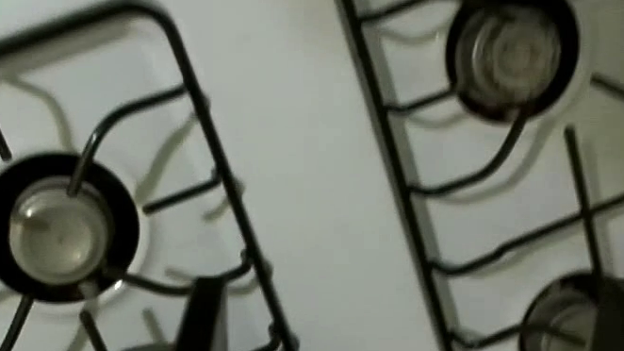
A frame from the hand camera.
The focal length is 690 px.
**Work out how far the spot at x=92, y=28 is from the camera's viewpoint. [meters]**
It's about 0.422 meters away.

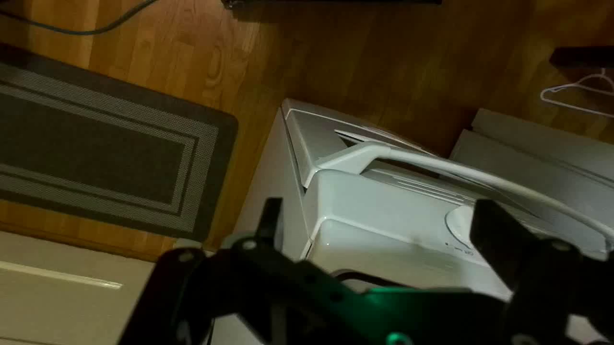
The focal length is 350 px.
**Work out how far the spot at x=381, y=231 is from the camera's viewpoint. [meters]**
It's about 0.365 meters away.

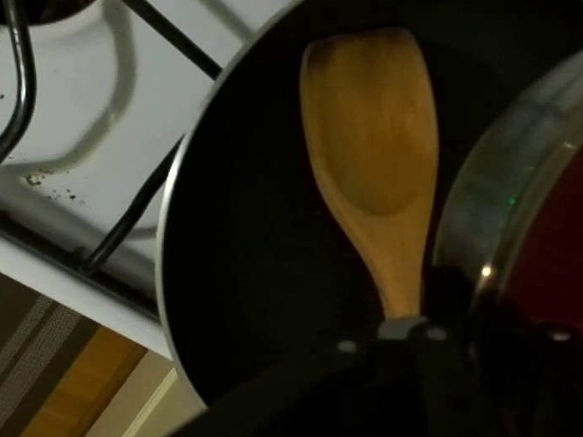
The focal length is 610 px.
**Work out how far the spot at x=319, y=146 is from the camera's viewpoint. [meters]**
It's about 0.279 meters away.

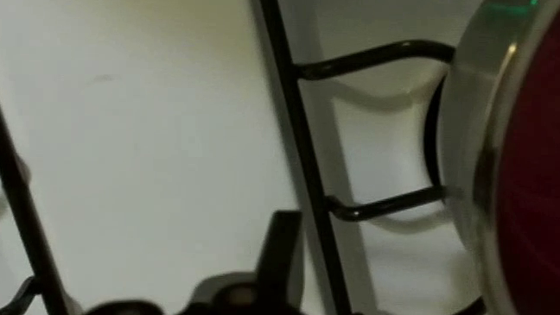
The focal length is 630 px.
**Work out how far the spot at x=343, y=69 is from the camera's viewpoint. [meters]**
It's about 0.239 meters away.

